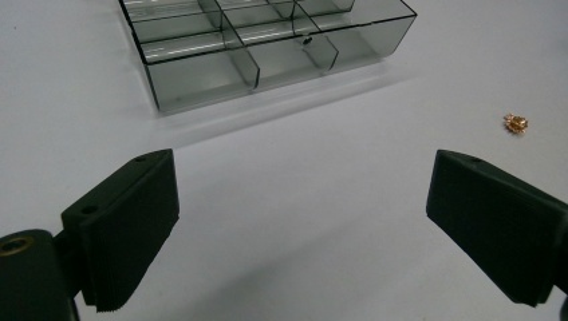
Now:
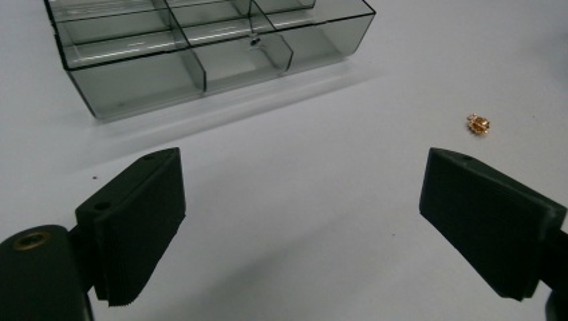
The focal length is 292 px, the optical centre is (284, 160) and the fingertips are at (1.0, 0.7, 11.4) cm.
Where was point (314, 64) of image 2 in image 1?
[353, 65]
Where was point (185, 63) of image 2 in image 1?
[234, 62]
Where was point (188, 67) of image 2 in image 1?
[237, 65]
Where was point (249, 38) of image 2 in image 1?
[301, 37]
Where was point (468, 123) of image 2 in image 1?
[505, 122]
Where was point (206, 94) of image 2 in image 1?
[255, 91]
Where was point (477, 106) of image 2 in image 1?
[512, 106]
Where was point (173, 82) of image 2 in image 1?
[226, 79]
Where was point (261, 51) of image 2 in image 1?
[304, 51]
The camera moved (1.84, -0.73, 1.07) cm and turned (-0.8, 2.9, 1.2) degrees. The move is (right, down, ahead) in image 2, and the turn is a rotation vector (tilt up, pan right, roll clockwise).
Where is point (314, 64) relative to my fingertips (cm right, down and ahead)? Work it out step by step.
In image 1: (353, 65)
Lens distortion: small
Corrected for the turn = (353, 65) rotated by (0.8, -2.9, -1.2) degrees = (336, 60)
Shift in x = 336 - 314 = 22 px
Pixels from centre = 336 - 284 = 52 px
Depth = (focal length · move right - pixels from centre · move ahead) / shift = (292 · 1.84 - 52 · 1.07) / 22 = (537.28 - 55.64) / 22 = 481.64 / 22 = 21.9 cm
Right of the camera = (x - centre x) · depth / focal length = (314 - 284) · 21.9 / 292 = 2.2 cm
Down from the camera = (y - centre y) · depth / focal length = (64 - 160) · 21.9 / 292 = -7.2 cm
Offset = (right, down, depth) - fingertips = (2.2, -7.2, 21.9) - (1.0, 0.7, 11.4) = (1.2, -7.9, 10.5) cm
Would the fingertips close on that exact spot? no
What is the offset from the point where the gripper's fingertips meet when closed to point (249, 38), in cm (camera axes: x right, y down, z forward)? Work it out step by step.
In image 1: (301, 37)
Lens distortion: small
Corrected for the turn = (301, 37) rotated by (0.8, -2.9, -1.2) degrees = (284, 32)
Shift in x = 284 - 249 = 35 px
Pixels from centre = 284 - 284 = 0 px
Depth = (focal length · move right - pixels from centre · move ahead) / shift = (292 · 1.84 - 0 · 1.07) / 35 = (537.28 - 0) / 35 = 537.28 / 35 = 15.4 cm
Right of the camera = (x - centre x) · depth / focal length = (249 - 284) · 15.4 / 292 = -1.8 cm
Down from the camera = (y - centre y) · depth / focal length = (38 - 160) · 15.4 / 292 = -6.4 cm
Offset = (right, down, depth) - fingertips = (-1.8, -6.4, 15.4) - (1.0, 0.7, 11.4) = (-2.8, -7.1, 4.0) cm
Would the fingertips close on that exact spot? no
